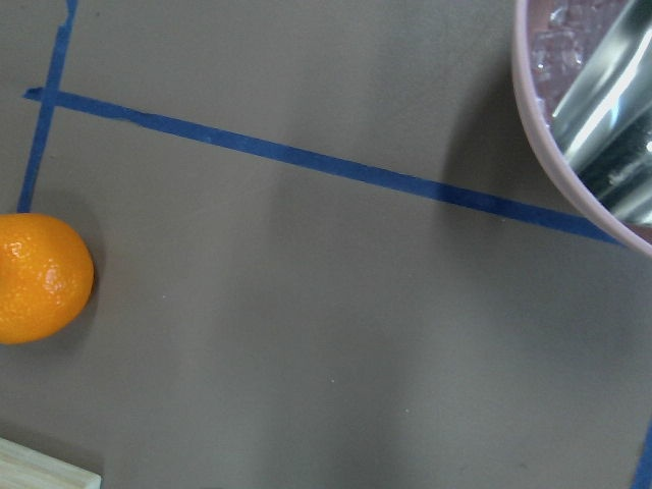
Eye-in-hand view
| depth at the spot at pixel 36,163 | 30.9cm. |
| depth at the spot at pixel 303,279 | 28.5cm. |
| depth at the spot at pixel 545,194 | 26.4cm. |
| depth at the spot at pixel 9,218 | 27.1cm. |
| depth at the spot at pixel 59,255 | 26.9cm. |
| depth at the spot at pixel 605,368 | 26.2cm. |
